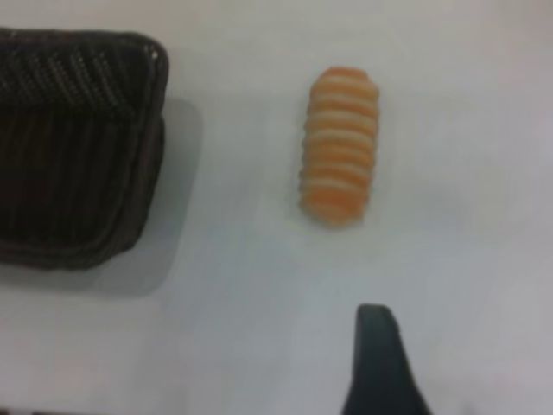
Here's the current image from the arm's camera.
Could you estimate how far the point at 155,47 is from the camera? The point at 155,47 sits about 420 mm away.
Give the depth of the point at 501,310 relative to the camera. I'd say 405 mm.
How far apart are the point at 155,47 and the bread located at 338,143 in real space, point to point? I'd say 164 mm.
How far from the camera would you say the bread located at 338,143 is? Around 428 mm.
